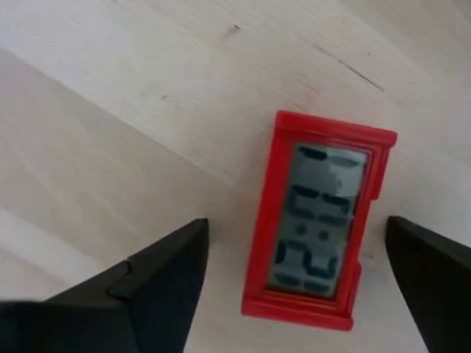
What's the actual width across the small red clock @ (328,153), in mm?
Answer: Approx. 29 mm.
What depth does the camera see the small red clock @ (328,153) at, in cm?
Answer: Approx. 8.7 cm.
